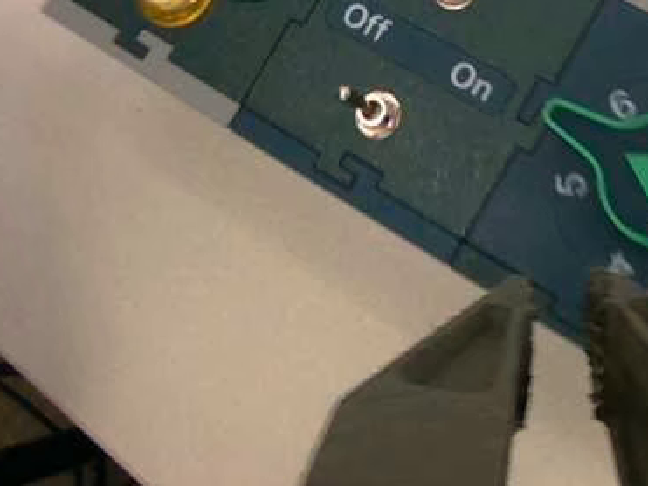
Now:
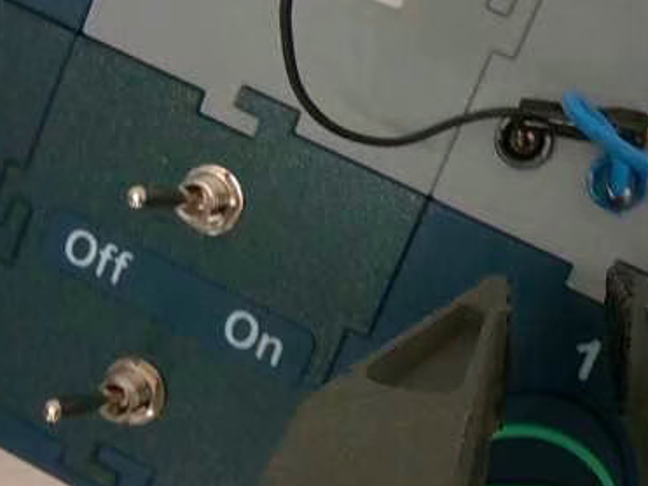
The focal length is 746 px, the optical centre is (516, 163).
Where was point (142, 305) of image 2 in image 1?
[394, 56]
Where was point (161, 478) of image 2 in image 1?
[389, 177]
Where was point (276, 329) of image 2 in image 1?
[488, 76]
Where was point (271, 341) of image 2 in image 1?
[483, 84]
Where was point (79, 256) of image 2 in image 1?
[353, 21]
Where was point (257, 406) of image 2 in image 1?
[467, 128]
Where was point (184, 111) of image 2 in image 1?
out of view
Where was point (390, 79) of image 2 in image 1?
out of view
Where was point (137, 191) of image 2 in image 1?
out of view
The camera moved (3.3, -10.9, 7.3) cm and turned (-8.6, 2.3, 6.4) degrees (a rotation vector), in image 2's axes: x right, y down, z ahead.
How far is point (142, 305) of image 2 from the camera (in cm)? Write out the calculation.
Match in image 1: (394, 56)
Lens distortion: small
Corrected for the turn = (394, 56) rotated by (8.6, -2.3, -6.4) degrees = (340, -46)
Parallax in y = -46 - 305 = -351 px
Pixels from centre = -46 - 163 = -209 px
Depth = (focal length · move down - pixels from centre · move ahead) / parallax = (746 · (-10.9) - (-209) · 7.3) / (-351) = (-8131.4 - (-1525.7)) / (-351) = -6605.7 / (-351) = 18.8 cm
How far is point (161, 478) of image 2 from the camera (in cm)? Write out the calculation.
Match in image 1: (389, 177)
Lens distortion: small
Corrected for the turn = (389, 177) rotated by (8.6, -2.3, -6.4) degrees = (353, 80)
Parallax in y = 80 - 478 = -398 px
Pixels from centre = 80 - 163 = -83 px
Depth = (focal length · move down - pixels from centre · move ahead) / parallax = (746 · (-10.9) - (-83) · 7.3) / (-398) = (-8131.4 - (-605.9)) / (-398) = -7525.5 / (-398) = 18.9 cm
